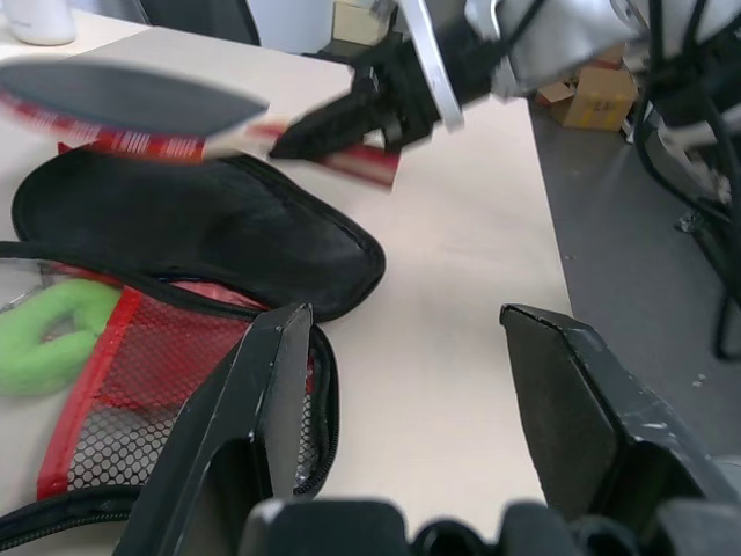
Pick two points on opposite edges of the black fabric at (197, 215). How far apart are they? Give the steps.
True size: about 27.3 cm
Edge pixels: (33, 171), (383, 265)
Size in the image = sqrt((383 - 33)^2 + (265 - 171)^2) = 362 px
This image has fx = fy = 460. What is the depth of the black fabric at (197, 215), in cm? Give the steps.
Distance = focal length * true size / size in the image = 460 * 27.3 / 362 = 34.7 cm
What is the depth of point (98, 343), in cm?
22.9
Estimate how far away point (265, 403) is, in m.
0.07
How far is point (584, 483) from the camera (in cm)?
6.8
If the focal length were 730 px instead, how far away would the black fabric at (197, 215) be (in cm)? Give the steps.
Distance = focal length * true size / size in the image = 730 * 27.3 / 362 = 55.1 cm
